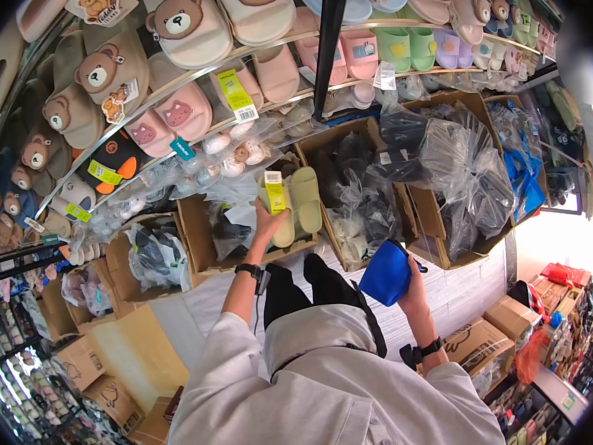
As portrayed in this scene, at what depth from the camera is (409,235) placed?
2.970 feet

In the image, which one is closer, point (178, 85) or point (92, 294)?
point (178, 85)

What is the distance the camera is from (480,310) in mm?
1512

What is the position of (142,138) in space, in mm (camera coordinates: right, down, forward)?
(-390, -218, 456)

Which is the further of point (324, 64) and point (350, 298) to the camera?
point (350, 298)

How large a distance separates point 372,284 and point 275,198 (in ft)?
1.255

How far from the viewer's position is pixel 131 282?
110.5cm

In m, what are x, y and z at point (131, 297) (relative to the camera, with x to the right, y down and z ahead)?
(-1.008, 0.456, 1.069)

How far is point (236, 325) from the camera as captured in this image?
412mm

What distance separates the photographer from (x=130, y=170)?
20.85 inches

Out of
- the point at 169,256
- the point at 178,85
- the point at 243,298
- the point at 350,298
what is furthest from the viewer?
the point at 169,256

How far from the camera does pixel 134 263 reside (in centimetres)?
113.9

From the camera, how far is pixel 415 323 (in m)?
0.430

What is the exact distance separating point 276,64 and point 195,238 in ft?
2.740

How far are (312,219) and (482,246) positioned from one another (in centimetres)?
77.1

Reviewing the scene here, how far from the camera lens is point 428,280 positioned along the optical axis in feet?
5.075

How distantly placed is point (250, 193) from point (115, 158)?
0.491m

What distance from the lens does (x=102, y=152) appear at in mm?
430

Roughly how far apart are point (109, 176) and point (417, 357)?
93.0 cm

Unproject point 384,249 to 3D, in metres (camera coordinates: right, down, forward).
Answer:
(0.215, 0.065, 0.525)

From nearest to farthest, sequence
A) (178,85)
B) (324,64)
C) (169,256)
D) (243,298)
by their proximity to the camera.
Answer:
1. (178,85)
2. (324,64)
3. (243,298)
4. (169,256)

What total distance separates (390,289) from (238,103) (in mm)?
576
